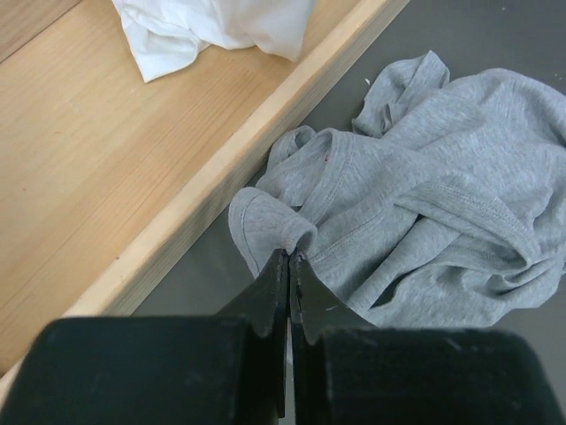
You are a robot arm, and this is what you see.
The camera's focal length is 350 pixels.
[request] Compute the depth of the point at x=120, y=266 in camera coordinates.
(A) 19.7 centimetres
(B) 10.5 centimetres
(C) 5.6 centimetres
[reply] (A)
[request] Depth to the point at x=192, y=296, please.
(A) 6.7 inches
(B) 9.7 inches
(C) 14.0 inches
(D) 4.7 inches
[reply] (B)
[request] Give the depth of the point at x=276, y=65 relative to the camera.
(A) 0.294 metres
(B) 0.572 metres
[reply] (A)
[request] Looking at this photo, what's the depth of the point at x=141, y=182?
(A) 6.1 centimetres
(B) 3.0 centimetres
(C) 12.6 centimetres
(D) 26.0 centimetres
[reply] (D)
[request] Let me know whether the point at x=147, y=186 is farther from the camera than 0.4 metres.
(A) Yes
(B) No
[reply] (B)
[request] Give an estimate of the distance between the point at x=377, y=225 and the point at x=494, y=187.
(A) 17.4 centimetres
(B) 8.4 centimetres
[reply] (B)
